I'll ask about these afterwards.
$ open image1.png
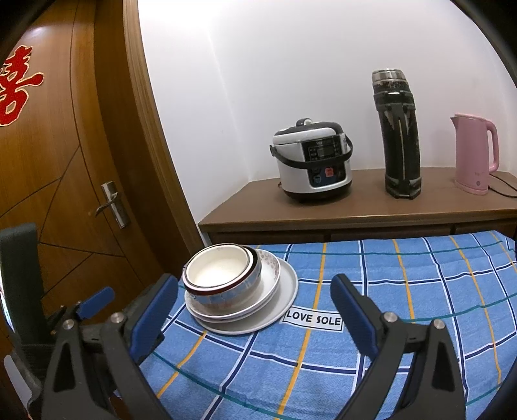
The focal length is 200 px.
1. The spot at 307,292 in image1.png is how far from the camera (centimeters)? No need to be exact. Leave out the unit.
31
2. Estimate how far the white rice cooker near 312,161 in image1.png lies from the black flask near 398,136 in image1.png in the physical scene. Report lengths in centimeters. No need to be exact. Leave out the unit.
23
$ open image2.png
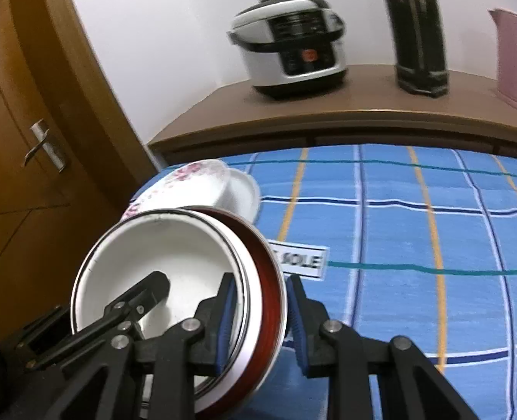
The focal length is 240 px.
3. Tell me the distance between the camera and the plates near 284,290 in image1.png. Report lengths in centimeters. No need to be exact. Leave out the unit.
33
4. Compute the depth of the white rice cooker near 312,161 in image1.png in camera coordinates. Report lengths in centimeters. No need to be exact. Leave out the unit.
44
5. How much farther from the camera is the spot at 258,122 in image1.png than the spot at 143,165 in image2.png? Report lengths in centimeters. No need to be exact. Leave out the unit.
27
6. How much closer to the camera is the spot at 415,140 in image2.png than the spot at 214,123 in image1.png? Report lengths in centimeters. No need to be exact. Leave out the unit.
37
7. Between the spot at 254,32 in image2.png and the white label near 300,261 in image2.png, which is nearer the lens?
white label near 300,261 in image2.png
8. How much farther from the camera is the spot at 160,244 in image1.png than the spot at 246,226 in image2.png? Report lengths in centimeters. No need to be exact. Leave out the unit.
49
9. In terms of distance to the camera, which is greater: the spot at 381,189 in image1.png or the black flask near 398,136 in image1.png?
spot at 381,189 in image1.png
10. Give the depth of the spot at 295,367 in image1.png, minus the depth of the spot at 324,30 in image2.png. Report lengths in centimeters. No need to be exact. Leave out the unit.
-12
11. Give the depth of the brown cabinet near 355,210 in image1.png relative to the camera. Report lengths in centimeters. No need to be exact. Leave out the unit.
42
